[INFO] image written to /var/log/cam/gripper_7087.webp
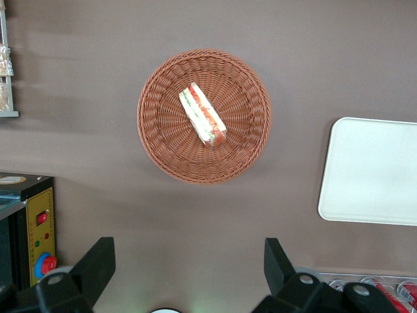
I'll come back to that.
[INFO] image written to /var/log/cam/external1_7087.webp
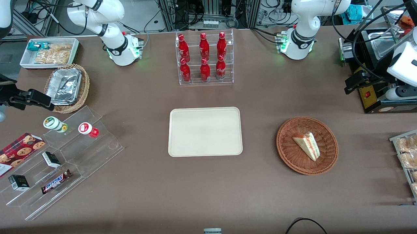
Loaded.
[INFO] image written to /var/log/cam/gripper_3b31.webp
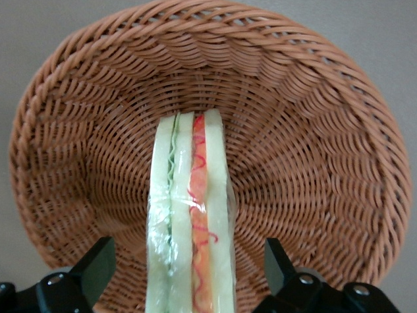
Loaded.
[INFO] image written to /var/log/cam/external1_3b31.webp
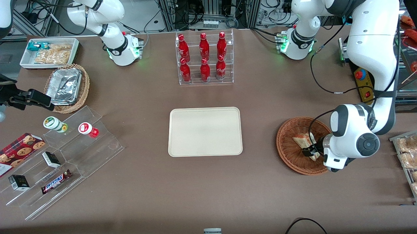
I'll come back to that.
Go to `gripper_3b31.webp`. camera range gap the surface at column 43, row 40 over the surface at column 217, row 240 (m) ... 0.058
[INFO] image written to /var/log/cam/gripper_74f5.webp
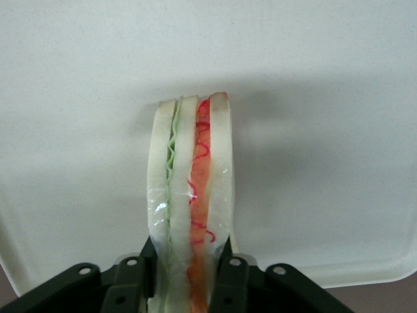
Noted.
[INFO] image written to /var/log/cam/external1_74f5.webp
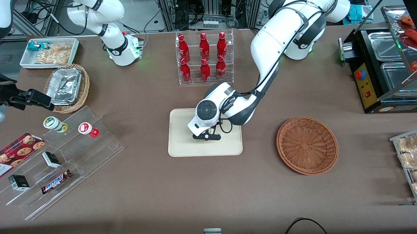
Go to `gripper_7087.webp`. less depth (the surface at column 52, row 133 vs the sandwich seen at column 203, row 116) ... sandwich seen at column 203, row 116
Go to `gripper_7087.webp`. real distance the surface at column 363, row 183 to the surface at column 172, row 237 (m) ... 0.513
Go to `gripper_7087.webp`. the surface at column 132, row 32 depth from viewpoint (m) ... 0.576
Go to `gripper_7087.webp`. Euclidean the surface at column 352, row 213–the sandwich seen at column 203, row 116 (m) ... 0.470
